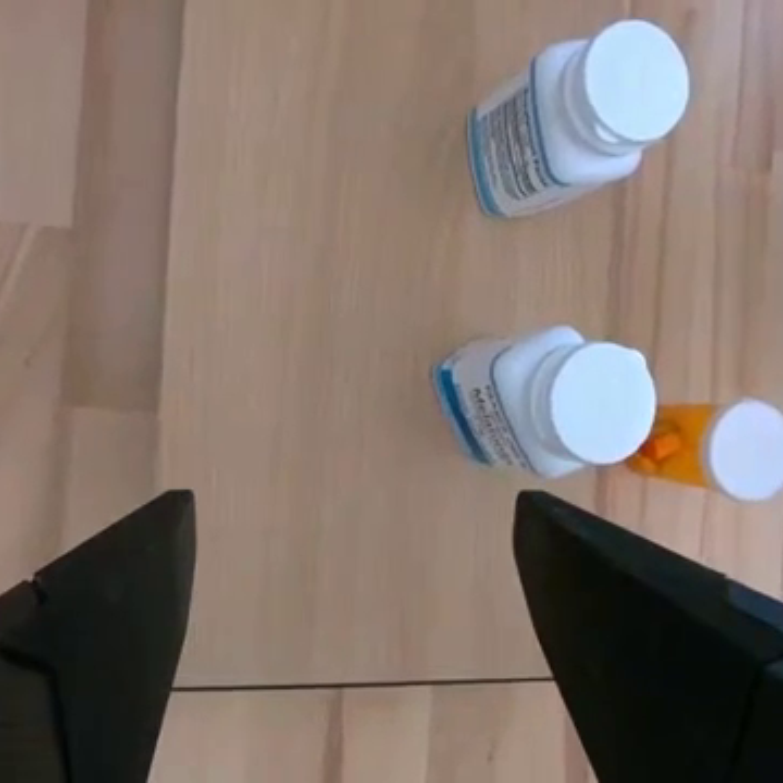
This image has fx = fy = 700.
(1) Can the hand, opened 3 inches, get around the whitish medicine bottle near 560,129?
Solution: Yes.
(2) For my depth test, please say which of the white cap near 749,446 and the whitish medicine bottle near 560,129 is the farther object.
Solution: The white cap.
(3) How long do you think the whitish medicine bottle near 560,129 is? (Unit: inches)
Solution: 3 inches.
